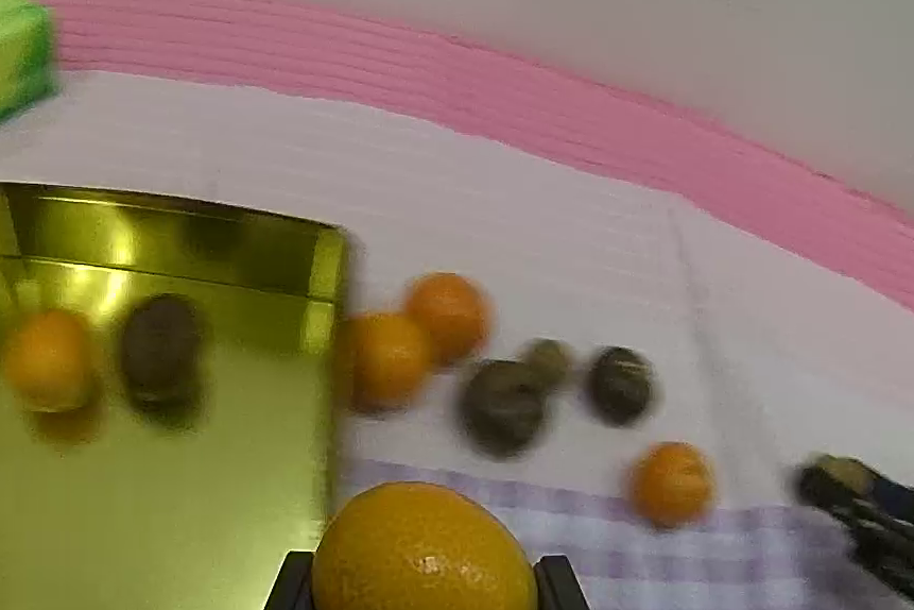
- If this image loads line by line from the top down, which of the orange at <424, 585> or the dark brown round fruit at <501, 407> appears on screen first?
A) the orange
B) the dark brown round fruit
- B
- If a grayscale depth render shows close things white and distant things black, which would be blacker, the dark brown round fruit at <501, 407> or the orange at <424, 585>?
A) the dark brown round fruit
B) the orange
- A
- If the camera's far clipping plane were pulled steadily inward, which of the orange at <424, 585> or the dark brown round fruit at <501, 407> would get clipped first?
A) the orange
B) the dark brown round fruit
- B
